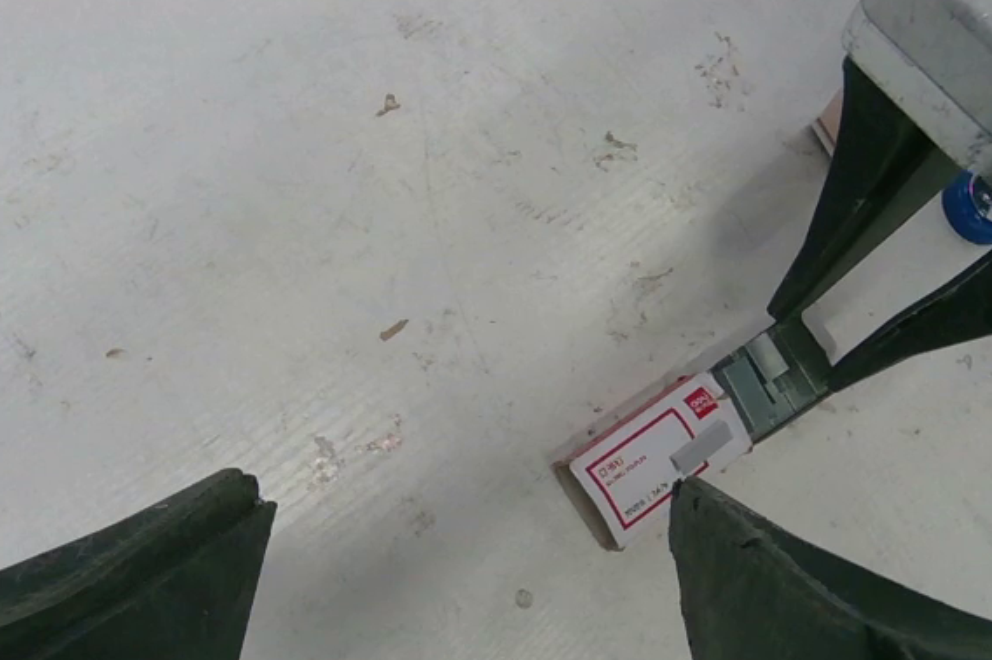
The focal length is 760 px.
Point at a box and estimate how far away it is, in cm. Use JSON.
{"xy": [680, 437], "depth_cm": 28.9}
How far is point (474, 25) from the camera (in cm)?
31.5
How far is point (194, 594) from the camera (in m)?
0.11
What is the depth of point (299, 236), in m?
0.28
